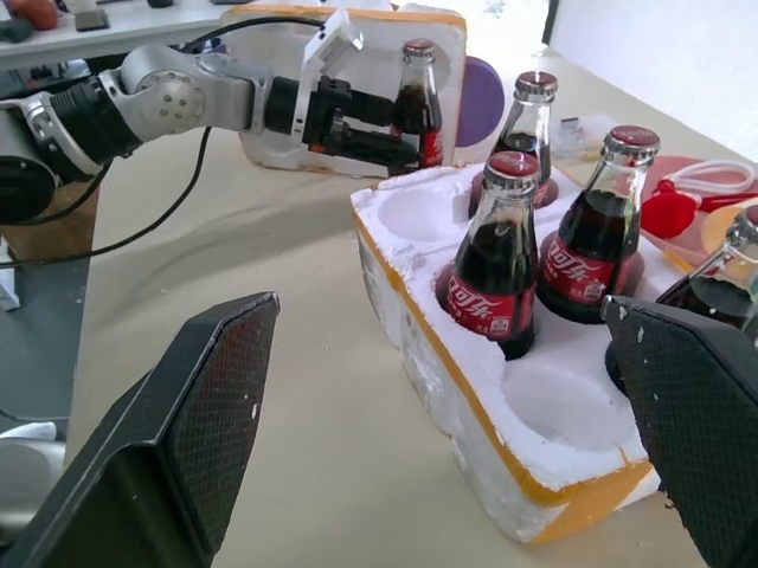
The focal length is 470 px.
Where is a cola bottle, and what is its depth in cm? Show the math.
Location: (490, 292)
Endpoints: (490, 339), (499, 153)
Span in pixels = √((499 - 490)² + (339 - 153)²) = 186 px
Actual span ≈ 10.6 cm
Distance = focal length × actual span / span in pixels = 470 × 10.6 / 186 = 26.8 cm
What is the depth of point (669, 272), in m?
0.304
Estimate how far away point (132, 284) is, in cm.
43.7
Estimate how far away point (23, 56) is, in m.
1.015
